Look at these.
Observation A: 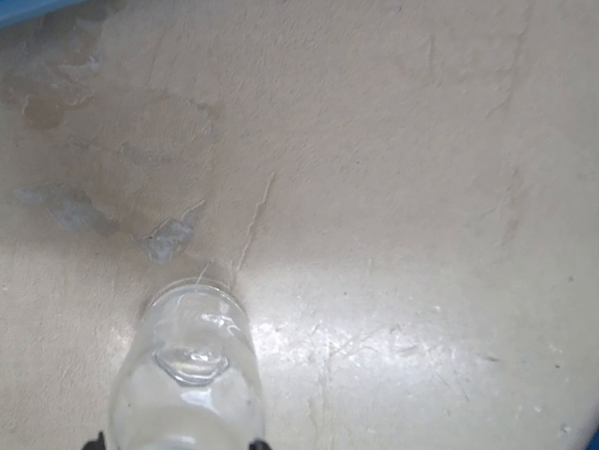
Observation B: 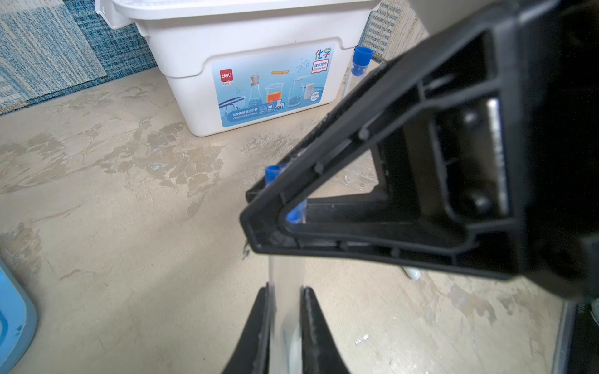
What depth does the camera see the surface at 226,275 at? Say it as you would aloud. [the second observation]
Twenty-three centimetres
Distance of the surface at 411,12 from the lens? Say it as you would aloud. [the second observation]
Forty-eight centimetres
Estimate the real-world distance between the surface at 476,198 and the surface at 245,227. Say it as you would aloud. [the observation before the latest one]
Eight centimetres
